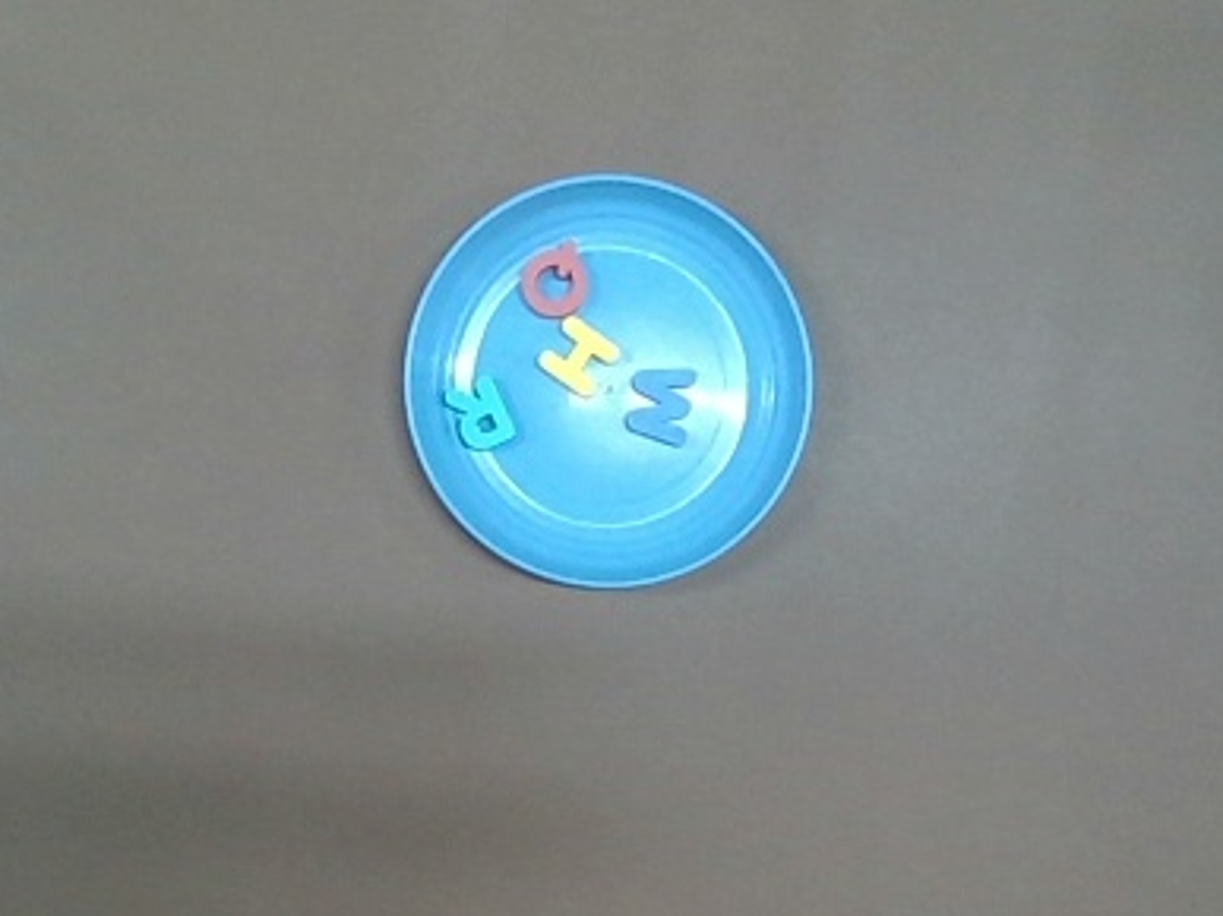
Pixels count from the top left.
> How wide must the gripper open to fit around the blue plate? Report lengths in millimetres. Just the number.
195
> Estimate how far from the lens the blue plate is. Report lengths in millimetres. Just the number.
615
